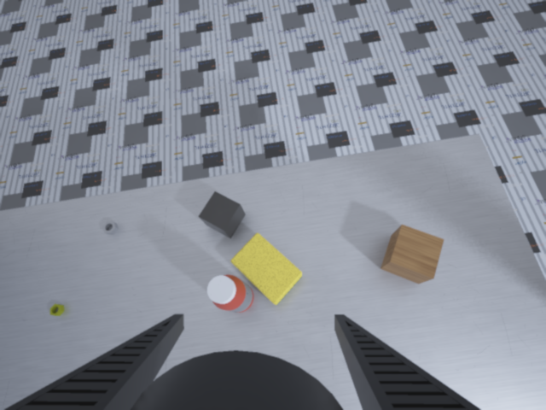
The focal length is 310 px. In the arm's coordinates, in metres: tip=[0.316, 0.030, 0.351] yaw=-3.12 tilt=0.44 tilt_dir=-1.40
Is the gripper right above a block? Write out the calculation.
Block: pixel (222, 214)
Spot straight below the gripper: (287, 323)
Offset right in the picture ≈ -0.090 m
Offset up in the picture ≈ 0.148 m
Picture right, in the arm's axes = (cos(yaw), sin(yaw)) = (cos(-3.12), sin(-3.12)) = (-1.000, -0.022)
Picture up, in the arm's axes = (-sin(yaw), cos(yaw)) = (0.022, -1.000)
Move = offset right × picture right + offset up × picture up = -0.090 × (-1.000, -0.022) + 0.148 × (0.022, -1.000) = (0.093, -0.146) m
New position = tip + move = (0.316, 0.030) + (0.093, -0.146) = (0.409, -0.116) m
Distance to move = √(0.093² + (-0.146)²) = 0.173 m
Lined up (within 0.02 m)? 0.173 ≥ 0.02, so no
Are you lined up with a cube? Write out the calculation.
Cube: pixel (412, 254)
Spot straight below the gripper: (287, 323)
Offset right in the picture ≈ 0.165 m
Offset up in the picture ≈ 0.081 m
Picture right, in the arm's axes = (cos(yaw), sin(yaw)) = (cos(-3.12), sin(-3.12)) = (-1.000, -0.022)
Picture up, in the arm's axes = (-sin(yaw), cos(yaw)) = (0.022, -1.000)
Move = offset right × picture right + offset up × picture up = 0.165 × (-1.000, -0.022) + 0.081 × (0.022, -1.000) = (-0.163, -0.085) m
New position = tip + move = (0.316, 0.030) + (-0.163, -0.085) = (0.153, -0.055) m
Distance to move = √((-0.163)² + (-0.085)²) = 0.184 m
Lined up (within 0.02 m)? 0.184 ≥ 0.02, so no
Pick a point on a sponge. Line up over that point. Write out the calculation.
Sponge: pixel (266, 268)
Spot straight below the gripper: (287, 323)
Offset right in the picture ≈ -0.026 m
Offset up in the picture ≈ 0.073 m
Picture right, in the arm's axes = (cos(yaw), sin(yaw)) = (cos(-3.12), sin(-3.12)) = (-1.000, -0.022)
Picture up, in the arm's axes = (-sin(yaw), cos(yaw)) = (0.022, -1.000)
Move = offset right × picture right + offset up × picture up = -0.026 × (-1.000, -0.022) + 0.073 × (0.022, -1.000) = (0.028, -0.072) m
New position = tip + move = (0.316, 0.030) + (0.028, -0.072) = (0.344, -0.042) m
Distance to move = √(0.028² + (-0.072)²) = 0.077 m
Lined up to begin with (within 0.02 m)? 0.077 ≥ 0.02, so no
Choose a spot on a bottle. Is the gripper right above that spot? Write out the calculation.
Bottle: pixel (230, 293)
Spot straight below the gripper: (287, 323)
Offset right in the picture ≈ -0.057 m
Offset up in the picture ≈ 0.031 m
Picture right, in the arm's axes = (cos(yaw), sin(yaw)) = (cos(-3.12), sin(-3.12)) = (-1.000, -0.022)
Picture up, in the arm's axes = (-sin(yaw), cos(yaw)) = (0.022, -1.000)
Move = offset right × picture right + offset up × picture up = -0.057 × (-1.000, -0.022) + 0.031 × (0.022, -1.000) = (0.058, -0.030) m
New position = tip + move = (0.316, 0.030) + (0.058, -0.030) = (0.374, 0.000) m
Distance to move = √(0.058² + (-0.030)²) = 0.065 m
Lined up (within 0.02 m)? 0.065 ≥ 0.02, so no
